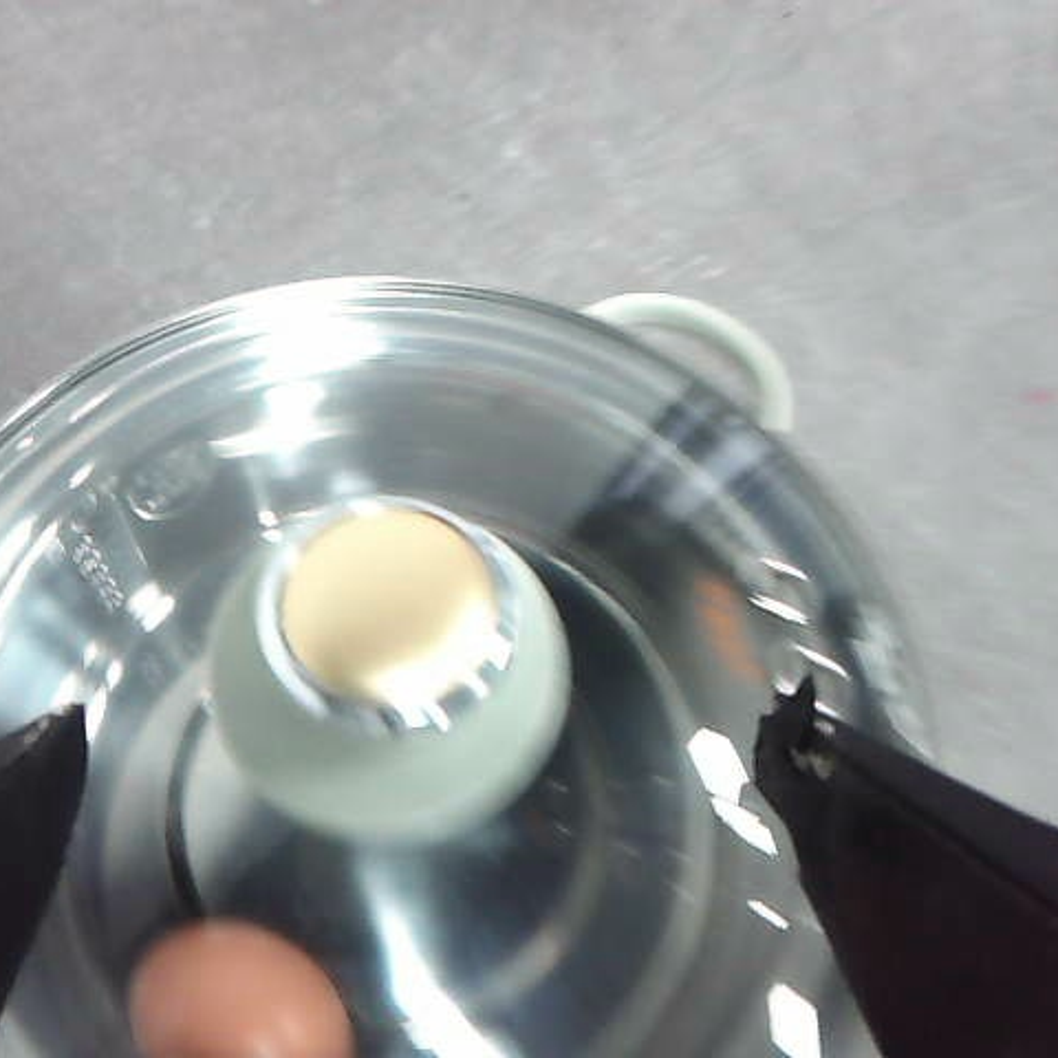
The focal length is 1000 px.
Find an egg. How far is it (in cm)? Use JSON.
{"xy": [239, 999], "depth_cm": 24.5}
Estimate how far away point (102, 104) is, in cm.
51.1
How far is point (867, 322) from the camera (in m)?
0.464
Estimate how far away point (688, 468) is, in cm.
27.1
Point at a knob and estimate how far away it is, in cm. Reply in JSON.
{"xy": [386, 686], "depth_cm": 17.9}
